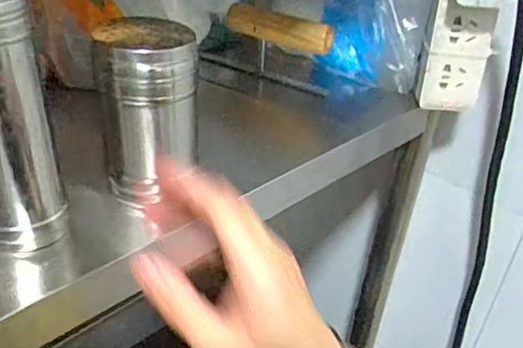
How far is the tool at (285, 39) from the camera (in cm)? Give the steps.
Opposite edges: (200, 54), (327, 91)
Real size parallel to the image plane ~ 13.2 cm
Size in the image = sqrt((327 - 200)**2 + (91 - 54)**2) = 132 px
Focal length ~ 570 px
Distance from the camera = focal length * real size / size in the image = 570 * 13.2 / 132 = 57.0 cm
